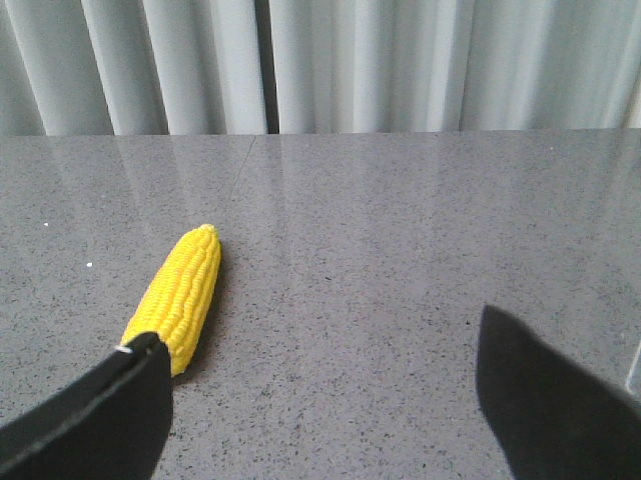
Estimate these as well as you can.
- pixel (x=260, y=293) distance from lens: 43 centimeters
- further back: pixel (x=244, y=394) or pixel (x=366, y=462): pixel (x=244, y=394)
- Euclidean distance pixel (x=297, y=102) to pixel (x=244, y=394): 50 centimeters
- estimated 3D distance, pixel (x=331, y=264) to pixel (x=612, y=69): 53 centimeters
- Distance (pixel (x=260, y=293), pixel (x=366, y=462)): 18 centimeters
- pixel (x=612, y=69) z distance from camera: 69 centimeters
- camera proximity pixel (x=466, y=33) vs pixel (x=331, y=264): pixel (x=331, y=264)
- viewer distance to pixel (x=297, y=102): 74 centimeters
